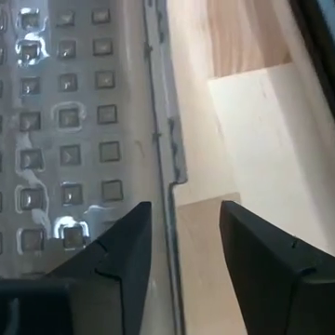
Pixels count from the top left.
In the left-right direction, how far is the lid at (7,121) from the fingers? Left by 0.081 m
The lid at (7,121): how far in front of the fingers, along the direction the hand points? 0.038 m
